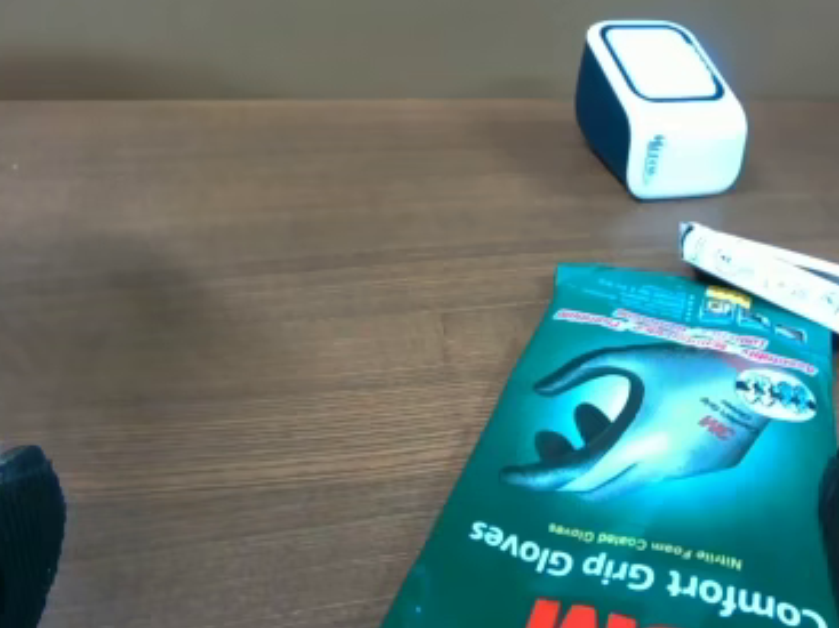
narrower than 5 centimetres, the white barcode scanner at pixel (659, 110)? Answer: no
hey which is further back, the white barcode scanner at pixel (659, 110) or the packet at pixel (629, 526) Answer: white barcode scanner
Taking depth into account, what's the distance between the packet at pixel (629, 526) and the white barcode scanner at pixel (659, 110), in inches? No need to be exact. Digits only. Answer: 12
